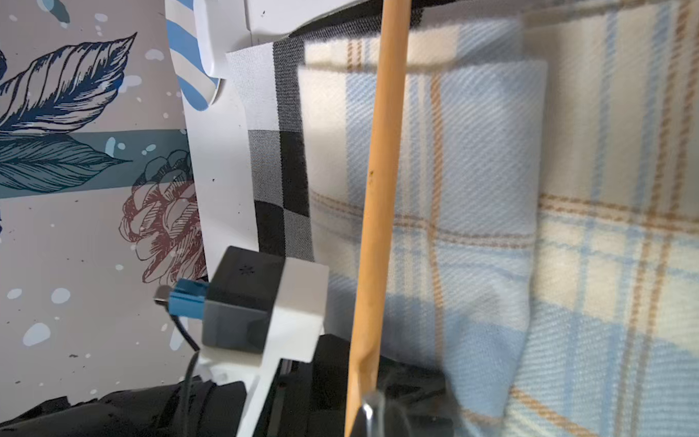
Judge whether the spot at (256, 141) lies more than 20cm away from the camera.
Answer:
yes
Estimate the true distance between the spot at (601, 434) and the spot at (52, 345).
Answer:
about 74.1cm
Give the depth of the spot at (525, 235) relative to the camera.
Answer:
about 14.6cm
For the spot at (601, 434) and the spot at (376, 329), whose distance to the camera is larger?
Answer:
the spot at (601, 434)
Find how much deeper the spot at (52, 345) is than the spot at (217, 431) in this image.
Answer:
about 39.6cm
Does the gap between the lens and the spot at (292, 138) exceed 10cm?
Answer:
yes
